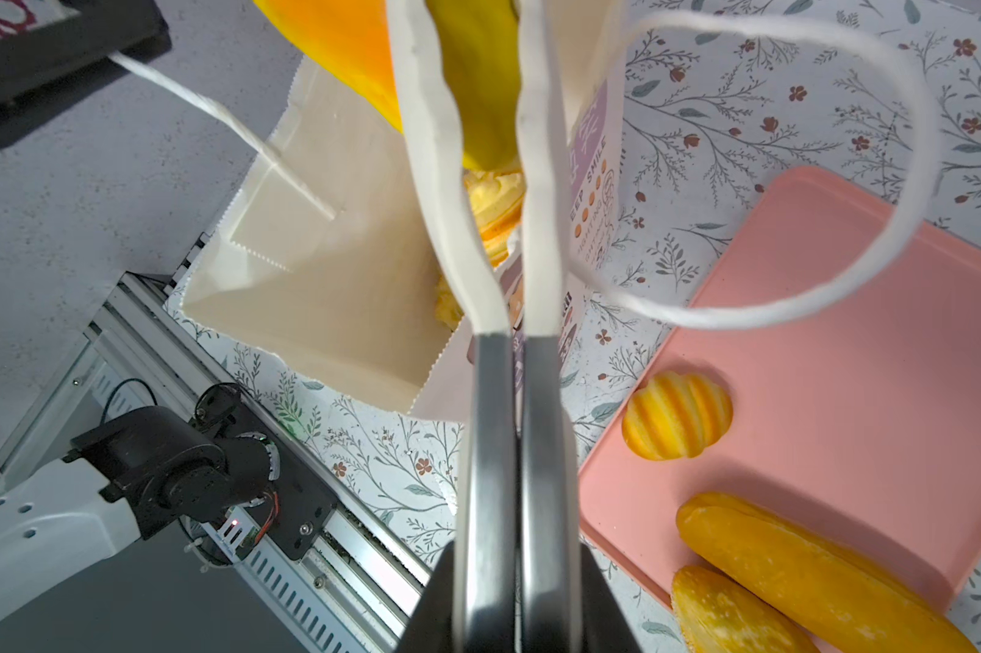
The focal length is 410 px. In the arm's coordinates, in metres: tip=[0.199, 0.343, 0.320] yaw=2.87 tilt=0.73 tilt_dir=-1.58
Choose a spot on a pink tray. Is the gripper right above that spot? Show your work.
Pink tray: at (902, 399)
Where the gripper would land: (514, 566)
Offset right in the image ≈ 0.260 m
Offset up in the image ≈ 0.053 m
Image right, in the arm's axes = (cos(yaw), sin(yaw)) = (cos(2.87), sin(2.87)) = (-0.963, 0.268)
Image up, in the arm's axes = (-sin(yaw), cos(yaw)) = (-0.268, -0.963)
Move = offset right × image right + offset up × image up = 0.260 × (-0.963, 0.268) + 0.053 × (-0.268, -0.963) = (-0.265, 0.019) m
Target = tip + move = (0.199, 0.343) + (-0.265, 0.019) = (-0.066, 0.362) m
Distance to move = √((-0.265)² + 0.019²) = 0.266 m
Lined up (within 0.02 m)? 0.266 ≥ 0.02, so no
